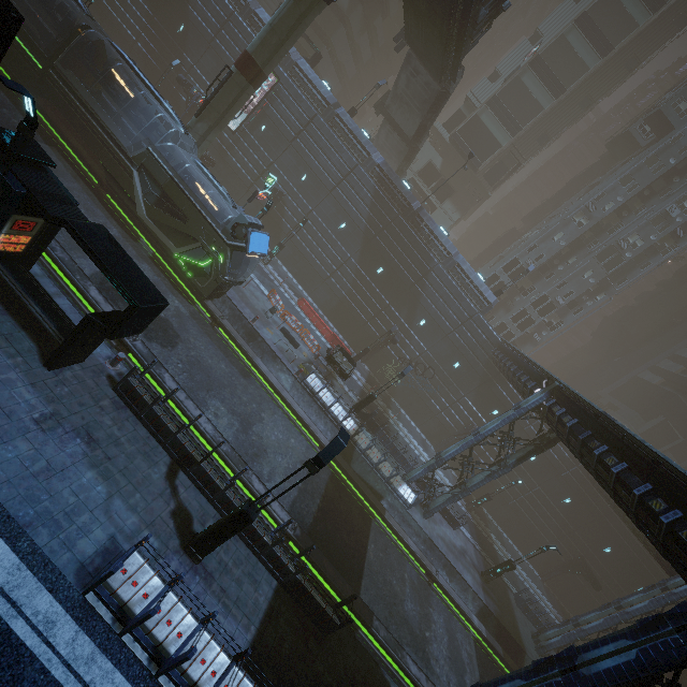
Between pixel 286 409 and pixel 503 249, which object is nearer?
pixel 286 409

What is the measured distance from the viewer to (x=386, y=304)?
34281mm

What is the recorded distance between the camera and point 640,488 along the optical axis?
1155 cm

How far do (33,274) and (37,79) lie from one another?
14633 mm

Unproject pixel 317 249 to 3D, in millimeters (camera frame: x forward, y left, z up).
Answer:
(34531, 2644, 9442)

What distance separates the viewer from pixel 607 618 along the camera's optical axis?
887 inches

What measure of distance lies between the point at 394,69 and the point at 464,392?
201 feet

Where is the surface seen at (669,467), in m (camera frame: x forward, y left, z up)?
(11.91, -11.29, -4.30)

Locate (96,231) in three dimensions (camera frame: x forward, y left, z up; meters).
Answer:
(9.42, 6.79, 3.08)

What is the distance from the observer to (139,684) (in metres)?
7.25

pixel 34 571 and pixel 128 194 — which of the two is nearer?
pixel 34 571

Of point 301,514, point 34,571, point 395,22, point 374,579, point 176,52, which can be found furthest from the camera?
point 395,22

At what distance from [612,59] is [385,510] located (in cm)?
5873

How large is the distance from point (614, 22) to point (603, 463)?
5349 centimetres

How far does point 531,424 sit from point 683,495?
993 inches

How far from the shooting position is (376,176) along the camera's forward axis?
107 feet

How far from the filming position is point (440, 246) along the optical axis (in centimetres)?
3269

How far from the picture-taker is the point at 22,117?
60.9 ft

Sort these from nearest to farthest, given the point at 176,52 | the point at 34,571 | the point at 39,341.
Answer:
1. the point at 34,571
2. the point at 39,341
3. the point at 176,52

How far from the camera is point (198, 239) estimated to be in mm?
18141

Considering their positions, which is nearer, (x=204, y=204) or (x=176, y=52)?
(x=204, y=204)

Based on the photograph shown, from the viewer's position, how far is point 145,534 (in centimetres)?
920

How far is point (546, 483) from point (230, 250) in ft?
121
